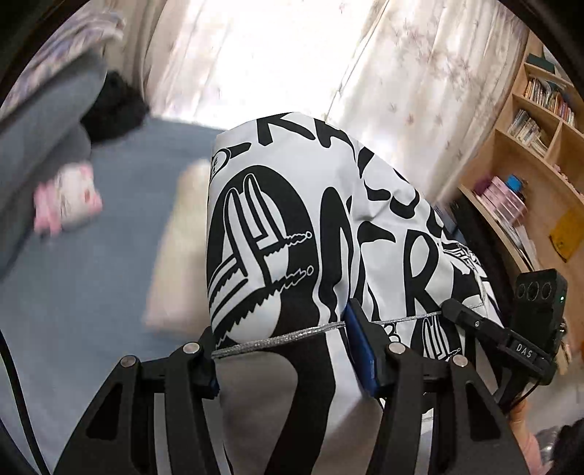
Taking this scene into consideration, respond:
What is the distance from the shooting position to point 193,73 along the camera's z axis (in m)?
0.76

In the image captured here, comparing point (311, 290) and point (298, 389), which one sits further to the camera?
point (311, 290)

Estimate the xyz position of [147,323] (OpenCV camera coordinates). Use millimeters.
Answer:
(-277, 150, 349)

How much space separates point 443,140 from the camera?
91.7 centimetres

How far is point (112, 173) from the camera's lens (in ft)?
1.85

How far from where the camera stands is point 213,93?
86.0 centimetres

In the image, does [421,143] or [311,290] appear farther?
[421,143]

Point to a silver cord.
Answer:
(277,339)

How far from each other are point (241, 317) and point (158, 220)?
553 mm

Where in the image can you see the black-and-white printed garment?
(298,227)

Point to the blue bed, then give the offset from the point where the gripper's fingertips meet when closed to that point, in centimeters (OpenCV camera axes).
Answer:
(109, 277), offset (-40.3, 3.5, 24.2)

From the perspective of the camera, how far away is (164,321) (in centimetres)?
31.4

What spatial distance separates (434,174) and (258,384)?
1389 mm

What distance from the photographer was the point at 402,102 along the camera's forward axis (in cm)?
85.0

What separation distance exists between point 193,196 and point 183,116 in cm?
82.6

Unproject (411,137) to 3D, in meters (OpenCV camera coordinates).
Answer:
(0.653, -0.586, 0.978)

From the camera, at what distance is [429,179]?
1.08 metres

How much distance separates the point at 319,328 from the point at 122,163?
2.897 feet

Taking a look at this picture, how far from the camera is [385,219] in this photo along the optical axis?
0.17 meters

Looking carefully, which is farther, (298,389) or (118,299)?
(118,299)
